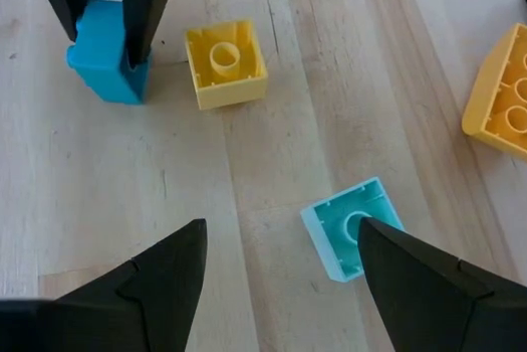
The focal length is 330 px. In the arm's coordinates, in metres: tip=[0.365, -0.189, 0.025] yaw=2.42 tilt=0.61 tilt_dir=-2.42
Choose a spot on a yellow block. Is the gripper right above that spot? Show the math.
Yellow block: pixel (225, 62)
Spot straight below the gripper: (271, 238)
Error right in the image ≈ -0.022 m
Error up in the image ≈ 0.077 m
Image right, in the arm's axes = (cos(yaw), sin(yaw)) = (cos(2.42), sin(2.42)) = (-0.751, 0.661)
Image up, in the arm's axes = (-sin(yaw), cos(yaw)) = (-0.661, -0.751)
Move = error right × image right + error up × image up = -0.022 × (-0.751, 0.661) + 0.077 × (-0.661, -0.751) = (-0.034, -0.072) m
Target = tip + move = (0.365, -0.189) + (-0.034, -0.072) = (0.331, -0.261) m
Length of the move = √((-0.034)² + (-0.072)²) = 0.080 m
Lined up (within 0.02 m)? 0.080 ≥ 0.02, so no
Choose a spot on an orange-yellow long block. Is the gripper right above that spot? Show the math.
Orange-yellow long block: pixel (514, 91)
Spot straight below the gripper: (271, 238)
Error right in the image ≈ 0.110 m
Error up in the image ≈ 0.065 m
Image right, in the arm's axes = (cos(yaw), sin(yaw)) = (cos(2.42), sin(2.42)) = (-0.751, 0.661)
Image up, in the arm's axes = (-sin(yaw), cos(yaw)) = (-0.661, -0.751)
Move = error right × image right + error up × image up = 0.110 × (-0.751, 0.661) + 0.065 × (-0.661, -0.751) = (-0.126, 0.024) m
Target = tip + move = (0.365, -0.189) + (-0.126, 0.024) = (0.239, -0.165) m
Length of the move = √((-0.126)² + 0.024²) = 0.128 m
Lined up (within 0.02 m)? 0.128 ≥ 0.02, so no
